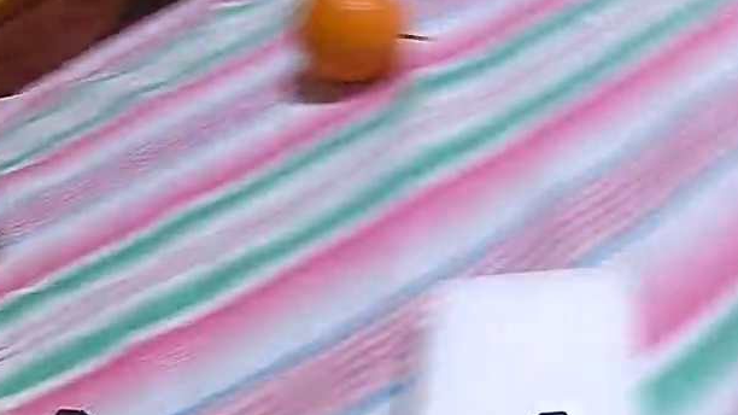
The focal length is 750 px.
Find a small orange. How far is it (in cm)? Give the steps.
Pixel: (352, 27)
Edges: (298, 29), (402, 29)
Apparent span = 402 - 298 = 104 px
Real span ≈ 4.7 cm
Distance from the camera = focal length * real span / apparent span = 750 * 4.7 / 104 = 33.9 cm
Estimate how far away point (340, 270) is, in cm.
25.4
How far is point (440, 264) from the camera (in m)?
0.241
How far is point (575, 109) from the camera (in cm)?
27.9
